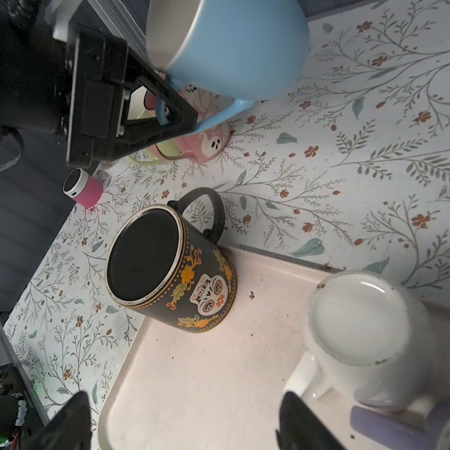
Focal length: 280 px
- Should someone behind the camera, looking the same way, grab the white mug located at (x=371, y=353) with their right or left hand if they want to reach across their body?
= left
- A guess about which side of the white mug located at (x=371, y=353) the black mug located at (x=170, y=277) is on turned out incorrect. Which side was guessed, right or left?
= right
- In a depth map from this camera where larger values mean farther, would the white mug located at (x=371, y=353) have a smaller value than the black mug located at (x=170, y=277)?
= yes
